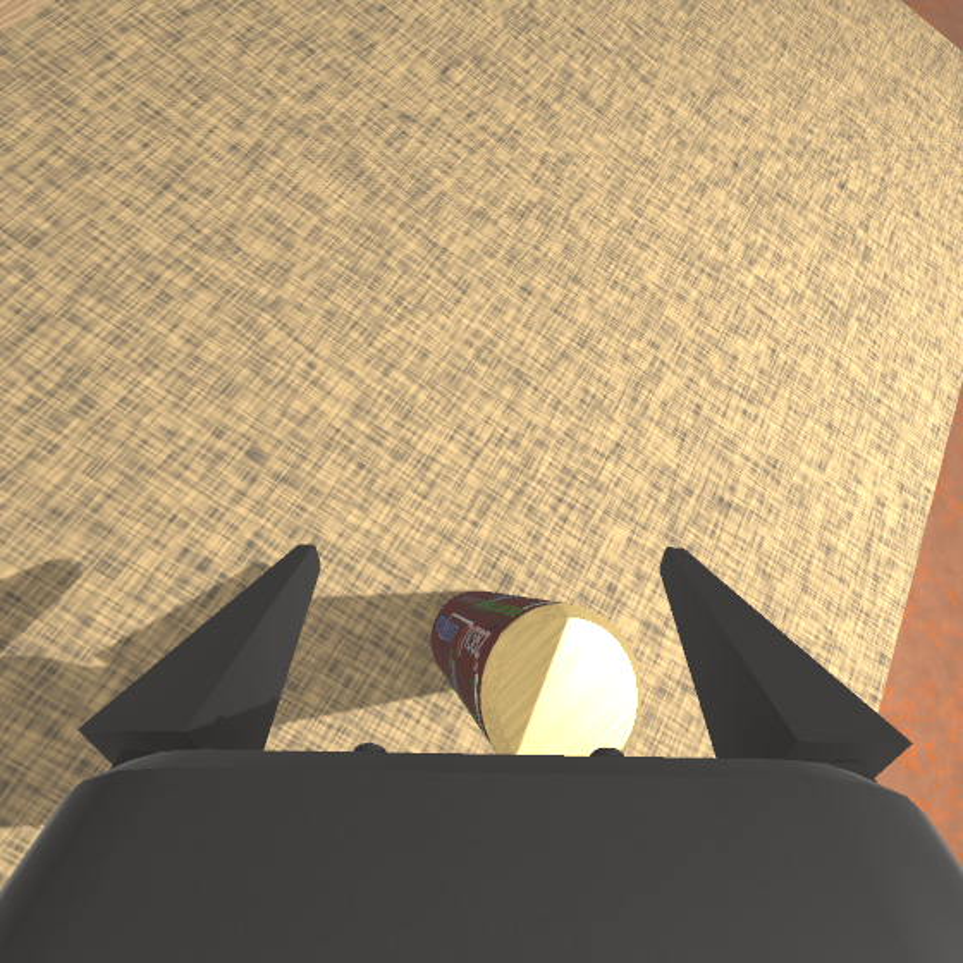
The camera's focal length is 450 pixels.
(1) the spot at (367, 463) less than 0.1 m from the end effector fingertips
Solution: no
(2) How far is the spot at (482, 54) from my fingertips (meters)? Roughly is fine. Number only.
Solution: 0.42
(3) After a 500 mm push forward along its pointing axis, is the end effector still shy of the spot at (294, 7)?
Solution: no
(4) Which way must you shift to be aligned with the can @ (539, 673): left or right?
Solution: right
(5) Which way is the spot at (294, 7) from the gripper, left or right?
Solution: left
